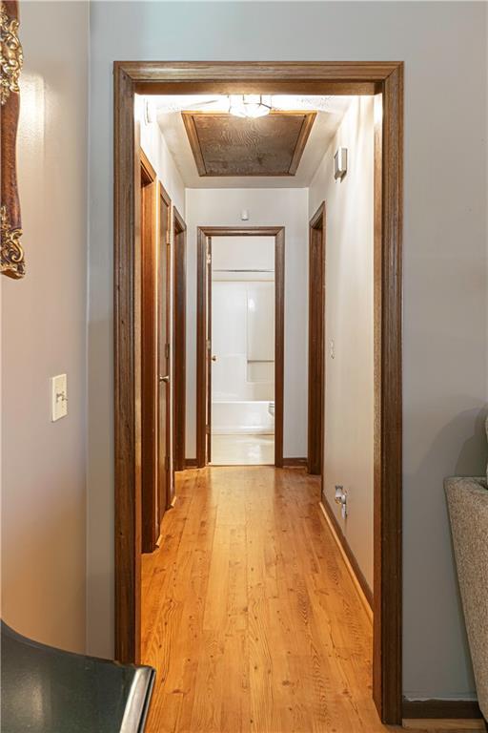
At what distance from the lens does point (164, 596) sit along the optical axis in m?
2.60

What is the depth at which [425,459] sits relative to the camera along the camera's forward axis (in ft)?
5.81

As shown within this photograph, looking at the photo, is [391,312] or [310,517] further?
[310,517]

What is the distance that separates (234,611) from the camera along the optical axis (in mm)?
2480

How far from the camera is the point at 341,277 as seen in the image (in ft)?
10.6

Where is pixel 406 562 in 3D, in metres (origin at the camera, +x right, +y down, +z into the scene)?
(0.52, 0.62, 1.77)

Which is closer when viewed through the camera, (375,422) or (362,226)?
(375,422)

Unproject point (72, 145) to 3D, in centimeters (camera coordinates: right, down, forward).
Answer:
(-49, -63, 159)

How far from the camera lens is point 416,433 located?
177 cm

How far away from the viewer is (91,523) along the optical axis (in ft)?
5.79

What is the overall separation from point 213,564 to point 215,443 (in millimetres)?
3211

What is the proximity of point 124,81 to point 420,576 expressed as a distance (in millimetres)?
1800

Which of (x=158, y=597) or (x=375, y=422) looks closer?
(x=375, y=422)

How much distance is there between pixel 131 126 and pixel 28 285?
757 mm

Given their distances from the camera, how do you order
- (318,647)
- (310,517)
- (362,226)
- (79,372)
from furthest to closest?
(310,517) → (362,226) → (318,647) → (79,372)

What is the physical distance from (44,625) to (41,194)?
105cm

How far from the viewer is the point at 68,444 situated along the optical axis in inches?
61.8

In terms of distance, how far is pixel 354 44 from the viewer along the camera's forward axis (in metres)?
1.72

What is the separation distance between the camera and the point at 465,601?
5.40 feet

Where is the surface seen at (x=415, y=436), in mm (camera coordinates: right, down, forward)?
(543, 222, 1769)

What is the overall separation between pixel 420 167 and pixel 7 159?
123 cm

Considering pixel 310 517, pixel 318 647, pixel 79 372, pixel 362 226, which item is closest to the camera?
pixel 79 372

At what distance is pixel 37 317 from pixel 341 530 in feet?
7.78
